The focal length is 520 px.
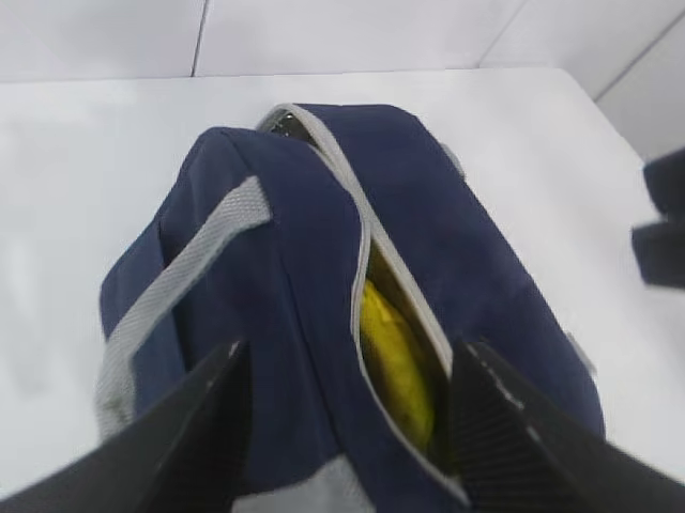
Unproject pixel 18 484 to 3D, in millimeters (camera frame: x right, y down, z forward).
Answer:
(-191, 145, 312)

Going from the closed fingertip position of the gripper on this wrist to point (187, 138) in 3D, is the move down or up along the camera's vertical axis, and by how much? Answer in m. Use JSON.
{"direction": "up", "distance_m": 0.126}

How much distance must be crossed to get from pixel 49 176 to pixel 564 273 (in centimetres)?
50.6

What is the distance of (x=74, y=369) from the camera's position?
0.356 metres

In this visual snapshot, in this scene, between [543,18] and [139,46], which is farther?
[543,18]

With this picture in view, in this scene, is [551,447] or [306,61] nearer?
[551,447]

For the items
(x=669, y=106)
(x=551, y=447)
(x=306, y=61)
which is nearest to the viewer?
(x=551, y=447)

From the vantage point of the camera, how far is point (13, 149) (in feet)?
1.394

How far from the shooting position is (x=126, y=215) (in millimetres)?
430

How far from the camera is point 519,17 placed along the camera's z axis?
2.251 ft

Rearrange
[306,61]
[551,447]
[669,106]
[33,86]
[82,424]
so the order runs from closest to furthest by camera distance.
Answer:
[551,447] → [82,424] → [33,86] → [306,61] → [669,106]

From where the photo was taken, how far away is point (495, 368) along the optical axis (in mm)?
101

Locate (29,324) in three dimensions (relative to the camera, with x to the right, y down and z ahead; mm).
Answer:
(-212, 58, 361)

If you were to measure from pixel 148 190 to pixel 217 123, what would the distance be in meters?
0.108

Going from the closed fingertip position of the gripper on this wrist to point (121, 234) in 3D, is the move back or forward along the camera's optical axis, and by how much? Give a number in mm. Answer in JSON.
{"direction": "forward", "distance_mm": 299}

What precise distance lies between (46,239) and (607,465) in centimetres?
41.4

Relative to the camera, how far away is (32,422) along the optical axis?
331 millimetres

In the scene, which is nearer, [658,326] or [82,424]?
[82,424]

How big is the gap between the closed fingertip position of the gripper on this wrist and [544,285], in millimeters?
480

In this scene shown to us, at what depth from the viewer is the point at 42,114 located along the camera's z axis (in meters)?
0.452

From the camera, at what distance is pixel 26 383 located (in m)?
0.341

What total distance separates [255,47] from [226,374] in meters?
0.501

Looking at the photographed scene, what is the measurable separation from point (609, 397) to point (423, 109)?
373 millimetres

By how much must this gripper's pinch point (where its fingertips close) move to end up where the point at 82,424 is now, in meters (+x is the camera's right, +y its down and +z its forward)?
(-0.168, 0.087, 0.220)

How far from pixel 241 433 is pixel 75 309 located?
318 mm

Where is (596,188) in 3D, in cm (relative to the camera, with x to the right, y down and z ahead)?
(32.8, -6.5, 68.4)

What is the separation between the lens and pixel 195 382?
95 mm
